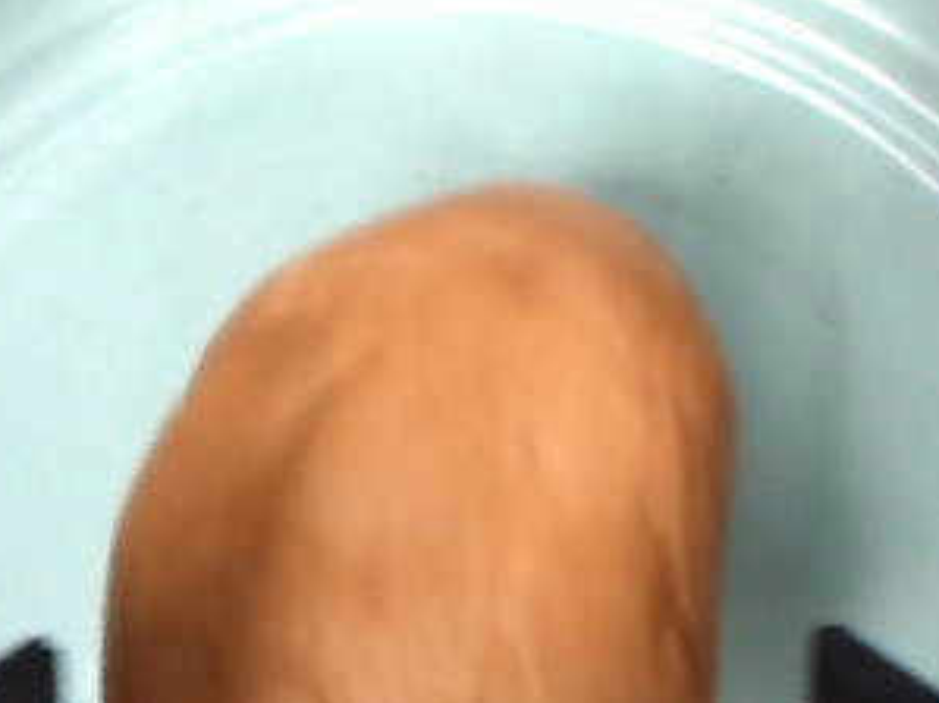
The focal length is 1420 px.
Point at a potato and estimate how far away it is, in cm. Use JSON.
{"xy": [419, 572], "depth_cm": 10.2}
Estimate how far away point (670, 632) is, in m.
0.11
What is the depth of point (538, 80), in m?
0.16
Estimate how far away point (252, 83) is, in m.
0.16
